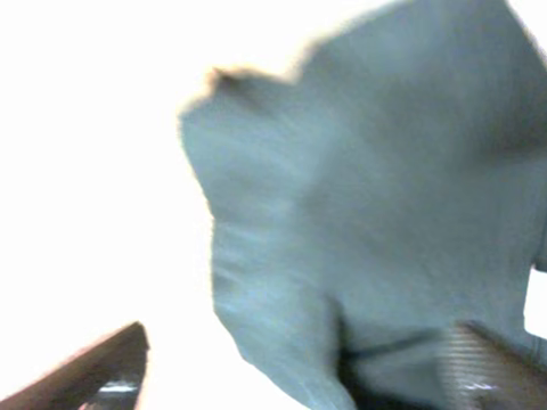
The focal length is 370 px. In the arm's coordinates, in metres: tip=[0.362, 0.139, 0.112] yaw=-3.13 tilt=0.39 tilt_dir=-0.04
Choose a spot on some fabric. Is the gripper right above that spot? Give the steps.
Fabric: pixel (413, 174)
Spot straight below the gripper: (387, 184)
Gap right in the image: about 0.013 m
Gap up in the image: about 0.007 m
Image right, in the arm's axes = (cos(yaw), sin(yaw)) = (cos(-3.13), sin(-3.13)) = (-1.000, -0.012)
Image up, in the arm's axes = (-sin(yaw), cos(yaw)) = (0.012, -1.000)
Move = gap right * image right + gap up * image up = 0.013 * (-1.000, -0.012) + 0.007 * (0.012, -1.000) = (-0.013, -0.007) m
Target = tip + move = (0.362, 0.139) + (-0.013, -0.007) = (0.349, 0.132) m
Length of the move = sqrt((-0.013)^2 + (-0.007)^2) = 0.015 m
Lined up (within 0.02 m)? 0.015 < 0.02, so yes
